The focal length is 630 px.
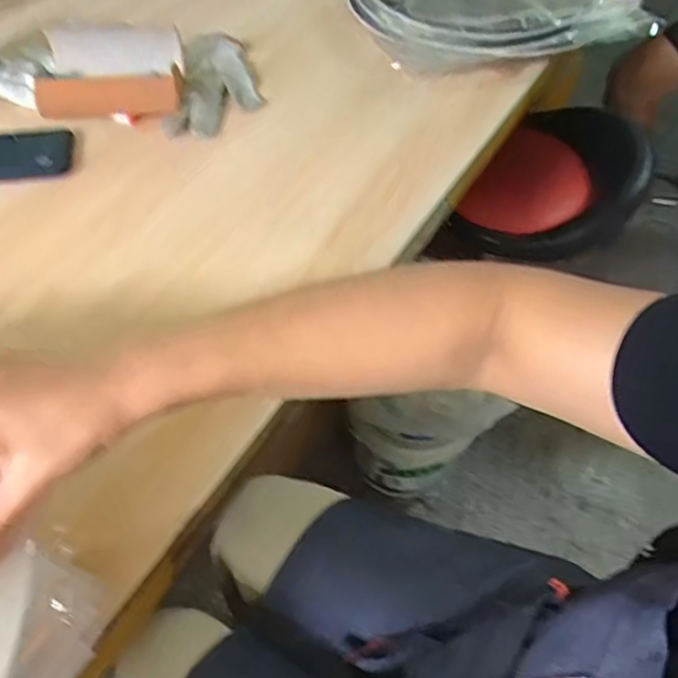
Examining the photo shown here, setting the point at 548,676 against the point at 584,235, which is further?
the point at 584,235

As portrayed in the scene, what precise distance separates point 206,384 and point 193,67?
589 millimetres

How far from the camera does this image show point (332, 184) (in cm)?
71.9

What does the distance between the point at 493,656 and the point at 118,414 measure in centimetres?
34.3

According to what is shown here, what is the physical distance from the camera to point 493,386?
36.7cm

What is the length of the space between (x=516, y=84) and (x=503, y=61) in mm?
39

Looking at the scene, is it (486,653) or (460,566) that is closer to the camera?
(486,653)

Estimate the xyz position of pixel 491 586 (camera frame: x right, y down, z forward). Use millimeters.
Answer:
(131, 212, 537)

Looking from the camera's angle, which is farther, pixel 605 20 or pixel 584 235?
pixel 584 235

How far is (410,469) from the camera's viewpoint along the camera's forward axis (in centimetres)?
118.1

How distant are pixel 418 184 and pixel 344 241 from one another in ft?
0.369

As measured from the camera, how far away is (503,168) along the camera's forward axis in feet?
4.206

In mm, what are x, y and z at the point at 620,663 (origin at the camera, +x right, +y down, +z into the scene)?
(115, 133, 256)

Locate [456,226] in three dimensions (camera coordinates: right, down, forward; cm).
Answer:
(18.9, -18.2, 101.0)

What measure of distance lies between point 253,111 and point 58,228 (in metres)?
0.262

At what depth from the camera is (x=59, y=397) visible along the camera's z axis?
29.4 centimetres

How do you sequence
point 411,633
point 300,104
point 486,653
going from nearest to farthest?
1. point 486,653
2. point 411,633
3. point 300,104

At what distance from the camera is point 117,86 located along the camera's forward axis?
0.710m

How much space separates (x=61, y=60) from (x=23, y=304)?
0.355 metres

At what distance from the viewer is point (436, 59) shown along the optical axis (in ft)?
2.658

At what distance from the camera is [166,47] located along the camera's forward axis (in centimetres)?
72.9

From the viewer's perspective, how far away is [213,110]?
72.0cm

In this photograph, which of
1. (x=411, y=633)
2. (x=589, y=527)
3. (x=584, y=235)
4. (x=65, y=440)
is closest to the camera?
(x=65, y=440)
